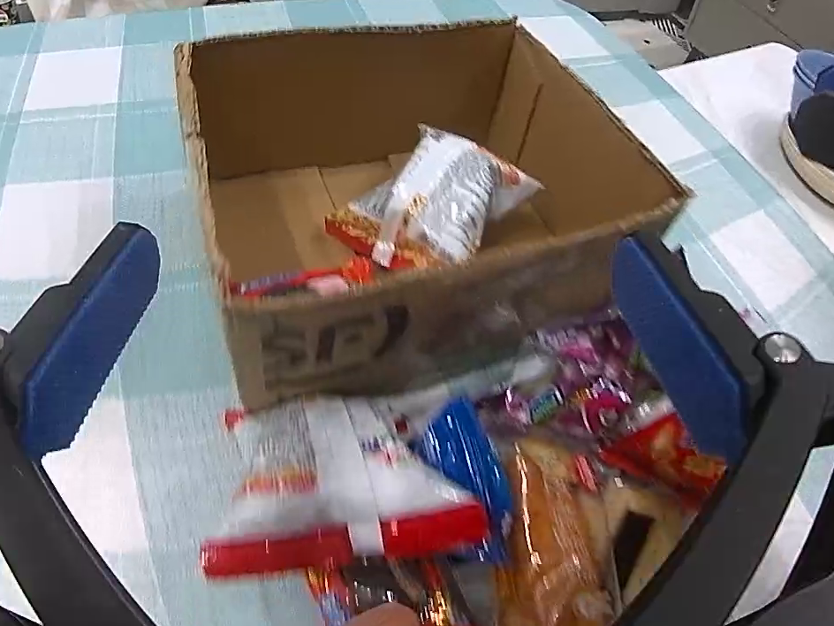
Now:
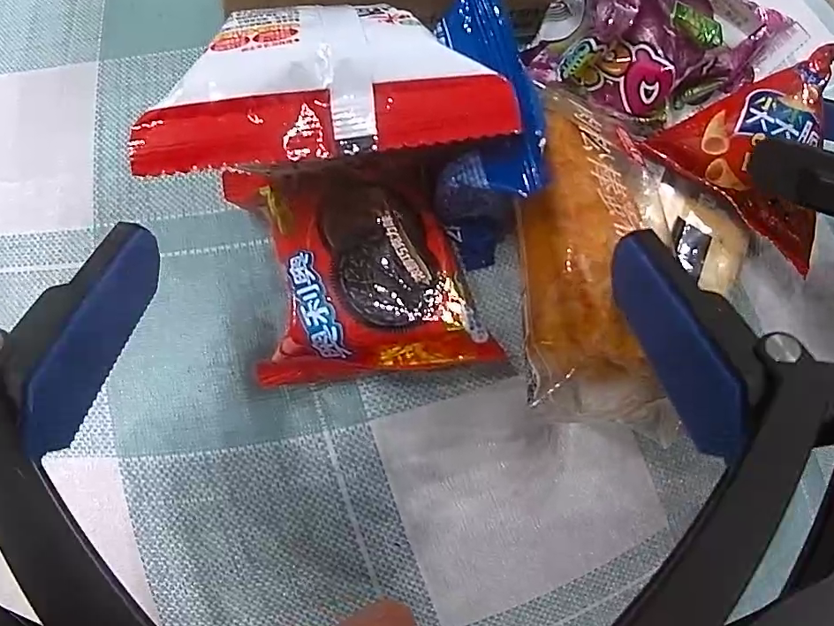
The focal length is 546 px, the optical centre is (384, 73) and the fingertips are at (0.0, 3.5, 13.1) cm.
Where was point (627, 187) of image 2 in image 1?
[580, 516]
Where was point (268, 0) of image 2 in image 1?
[279, 396]
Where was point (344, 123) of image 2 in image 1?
[359, 545]
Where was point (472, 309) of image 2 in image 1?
[456, 607]
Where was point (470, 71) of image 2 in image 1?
[450, 503]
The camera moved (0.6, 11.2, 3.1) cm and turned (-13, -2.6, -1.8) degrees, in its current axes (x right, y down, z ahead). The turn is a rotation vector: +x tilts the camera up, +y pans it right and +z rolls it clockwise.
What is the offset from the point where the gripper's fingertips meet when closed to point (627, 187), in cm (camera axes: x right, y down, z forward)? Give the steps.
In image 1: (580, 516)
Lens distortion: too large to triangulate
Depth ≈ 14.6 cm
Right of the camera ≈ 7.1 cm
Down from the camera ≈ 3.3 cm
From the fingertips = (right, down, depth) − fingertips = (7.1, 3.3, 14.6) − (0.0, 3.5, 13.1) = (7.1, -0.2, 1.5) cm
Between the fingers? no
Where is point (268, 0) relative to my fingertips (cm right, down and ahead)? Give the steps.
In image 1: (279, 396)
Lens distortion: too large to triangulate
Depth ≈ 18.7 cm
Right of the camera ≈ -4.1 cm
Down from the camera ≈ -2.6 cm
From the fingertips = (right, down, depth) − fingertips = (-4.1, -2.6, 18.7) − (0.0, 3.5, 13.1) = (-4.1, -6.1, 5.6) cm
Between the fingers? no
